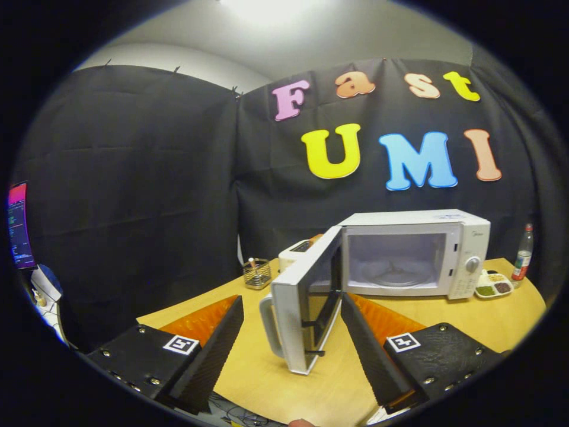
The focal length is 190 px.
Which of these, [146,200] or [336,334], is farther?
[146,200]

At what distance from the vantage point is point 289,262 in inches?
20.53

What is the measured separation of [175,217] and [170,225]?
0.150 ft

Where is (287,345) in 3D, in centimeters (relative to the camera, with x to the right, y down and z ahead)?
(0.1, 16.3, 16.4)

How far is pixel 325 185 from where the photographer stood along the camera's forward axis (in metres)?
0.92

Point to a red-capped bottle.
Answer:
[524,251]

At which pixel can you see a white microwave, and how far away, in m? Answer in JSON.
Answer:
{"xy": [441, 237], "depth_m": 0.344}

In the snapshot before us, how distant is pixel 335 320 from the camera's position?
38.2cm

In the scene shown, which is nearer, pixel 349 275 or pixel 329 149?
pixel 349 275

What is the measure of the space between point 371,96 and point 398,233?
2.756 ft

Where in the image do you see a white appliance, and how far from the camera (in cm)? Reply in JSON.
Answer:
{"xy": [296, 249], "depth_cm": 58.0}

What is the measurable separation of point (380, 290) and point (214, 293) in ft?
1.82

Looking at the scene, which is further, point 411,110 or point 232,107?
point 232,107

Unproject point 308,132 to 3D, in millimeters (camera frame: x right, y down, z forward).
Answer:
(122, -493, 941)

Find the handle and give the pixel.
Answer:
(270, 326)

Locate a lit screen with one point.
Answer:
(19, 225)

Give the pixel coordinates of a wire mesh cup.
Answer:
[256,273]

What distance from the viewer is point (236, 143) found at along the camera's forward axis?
43.15 inches

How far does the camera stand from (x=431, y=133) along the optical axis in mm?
607

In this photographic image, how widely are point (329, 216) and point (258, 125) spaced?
2.477 ft

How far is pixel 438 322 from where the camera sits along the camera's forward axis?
9.87 inches

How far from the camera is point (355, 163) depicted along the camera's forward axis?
0.83m

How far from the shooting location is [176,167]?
803 millimetres
